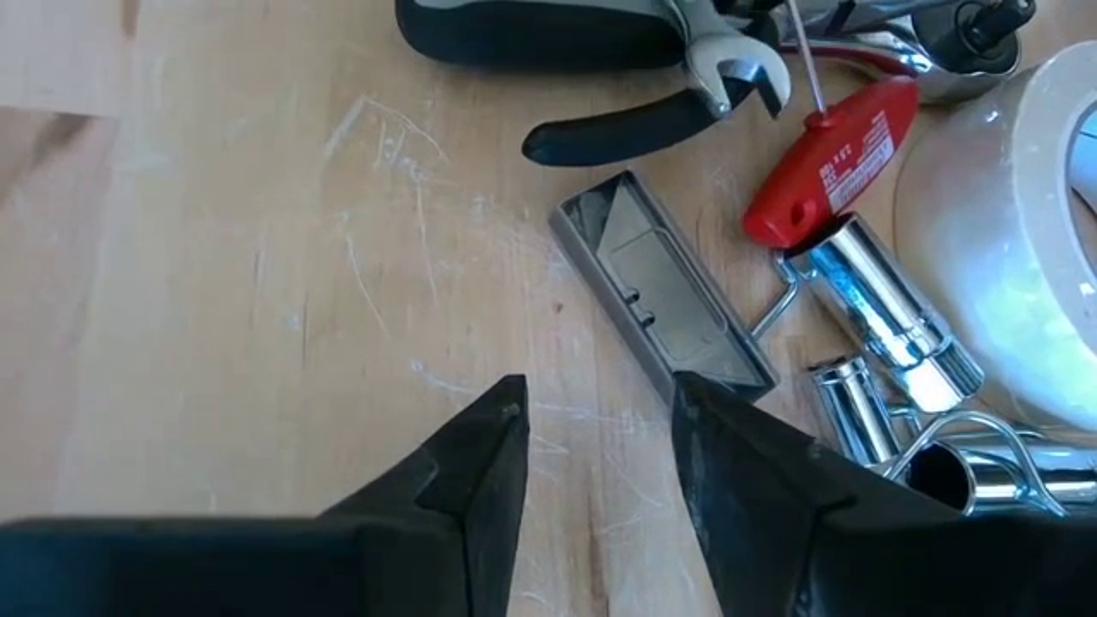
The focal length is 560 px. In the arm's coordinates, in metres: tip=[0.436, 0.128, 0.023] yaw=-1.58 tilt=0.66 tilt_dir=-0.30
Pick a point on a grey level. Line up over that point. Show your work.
Grey level: pixel (660, 290)
Where the gripper would land: (571, 412)
Error right in the picture ≈ 0.021 m
Error up in the picture ≈ 0.029 m
Picture right, in the arm's axes = (cos(yaw), sin(yaw)) = (cos(-1.58), sin(-1.58)) = (-0.009, -1.000)
Picture up, in the arm's axes = (-sin(yaw), cos(yaw)) = (1.000, -0.009)
Move = error right · picture right + error up · picture up = 0.021 · (-0.009, -1.000) + 0.029 · (1.000, -0.009) = (0.029, -0.021) m
Goal = tip + move = (0.436, 0.128) + (0.029, -0.021) = (0.465, 0.107) m
Distance to move = √(0.029² + (-0.021)²) = 0.036 m
Lined up before moving (within 0.02 m)? 0.036 ≥ 0.02, so no
